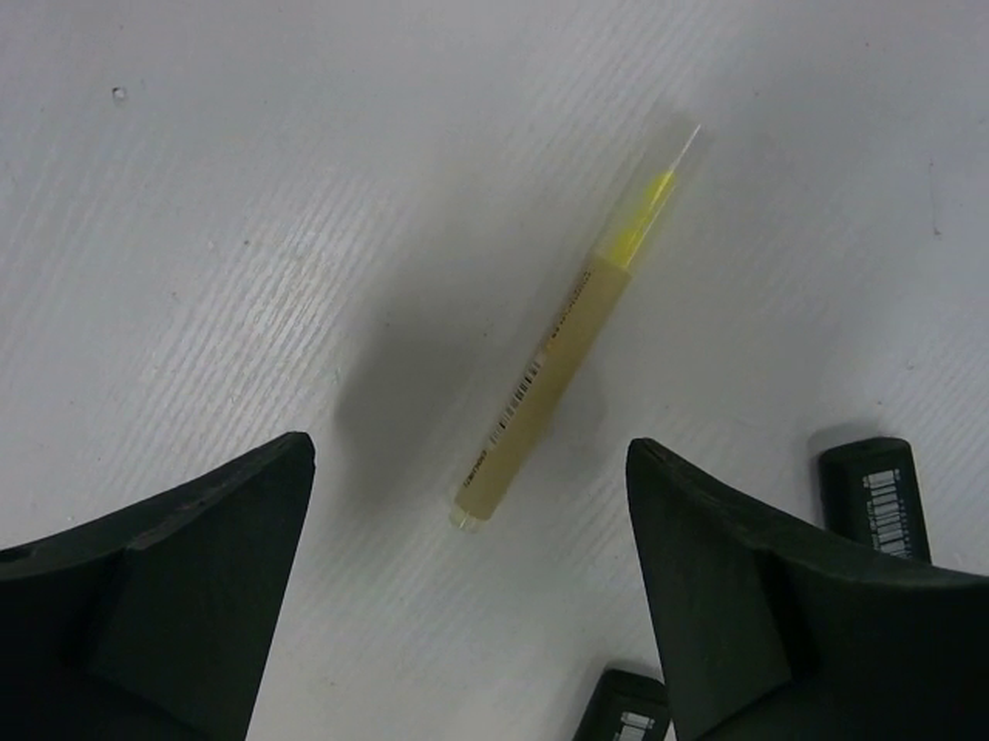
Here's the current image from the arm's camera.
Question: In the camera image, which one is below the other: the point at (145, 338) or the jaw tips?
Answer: The jaw tips.

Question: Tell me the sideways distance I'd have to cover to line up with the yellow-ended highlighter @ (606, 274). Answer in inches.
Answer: Right 1.4 in.

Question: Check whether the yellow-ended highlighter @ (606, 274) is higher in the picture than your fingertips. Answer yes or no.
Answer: Yes.

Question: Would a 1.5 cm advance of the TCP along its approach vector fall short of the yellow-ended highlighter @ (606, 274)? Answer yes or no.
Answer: Yes.

